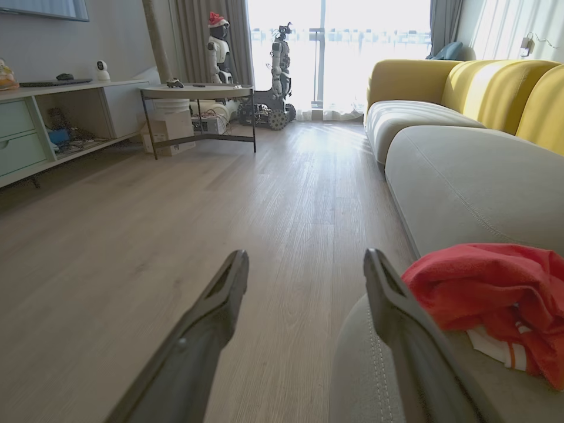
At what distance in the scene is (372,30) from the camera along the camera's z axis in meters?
3.311

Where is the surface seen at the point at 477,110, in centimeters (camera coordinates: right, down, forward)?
(121.6, -63.0, 172.3)

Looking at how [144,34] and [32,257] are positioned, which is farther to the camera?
[144,34]

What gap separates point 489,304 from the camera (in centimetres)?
24.8

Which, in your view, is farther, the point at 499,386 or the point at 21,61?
the point at 21,61

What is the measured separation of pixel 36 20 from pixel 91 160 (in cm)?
91.7

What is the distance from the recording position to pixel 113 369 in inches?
27.56

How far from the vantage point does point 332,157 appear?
2.228m

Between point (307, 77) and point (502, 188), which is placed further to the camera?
point (307, 77)

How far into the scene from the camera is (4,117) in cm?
139.6

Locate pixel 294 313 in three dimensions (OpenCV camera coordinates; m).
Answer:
(0.035, 0.290, 0.830)

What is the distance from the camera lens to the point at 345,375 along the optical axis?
1.199 feet

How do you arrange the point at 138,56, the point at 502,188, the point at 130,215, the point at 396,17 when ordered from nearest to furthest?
the point at 502,188, the point at 130,215, the point at 138,56, the point at 396,17

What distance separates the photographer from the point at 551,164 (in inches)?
31.29

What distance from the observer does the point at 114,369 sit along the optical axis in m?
0.700

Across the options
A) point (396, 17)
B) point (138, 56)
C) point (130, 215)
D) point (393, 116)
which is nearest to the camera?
point (130, 215)

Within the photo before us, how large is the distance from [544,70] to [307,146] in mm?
1614

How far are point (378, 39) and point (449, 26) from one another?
774mm

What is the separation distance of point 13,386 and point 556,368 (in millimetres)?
975

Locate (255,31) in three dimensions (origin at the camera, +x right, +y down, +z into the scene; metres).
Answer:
(-0.321, -2.179, 3.549)

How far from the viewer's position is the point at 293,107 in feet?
11.465

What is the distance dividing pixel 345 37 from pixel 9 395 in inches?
154.91

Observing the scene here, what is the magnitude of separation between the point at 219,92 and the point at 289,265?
153.8 cm
